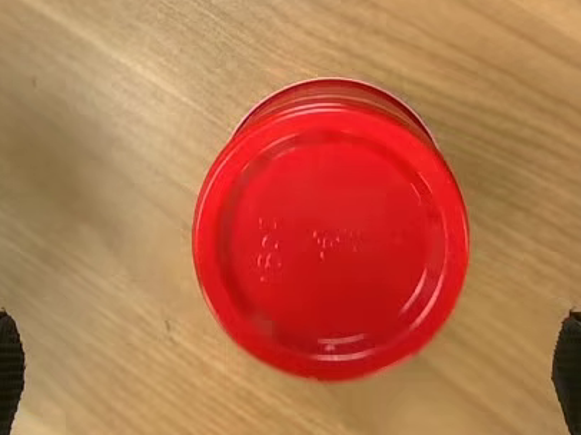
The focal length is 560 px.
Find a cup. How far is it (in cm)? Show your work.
Pixel: (331, 238)
Endpoints: (203, 293), (449, 170)
Size in pixels = sqrt((449 - 203)**2 + (293 - 170)**2) = 275 px
True size ~ 6.0 cm
Distance = focal length * true size / size in pixels = 560 * 6.0 / 275 = 12.2 cm
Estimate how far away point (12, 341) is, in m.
0.09
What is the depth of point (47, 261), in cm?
24.5
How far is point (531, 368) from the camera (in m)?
0.23
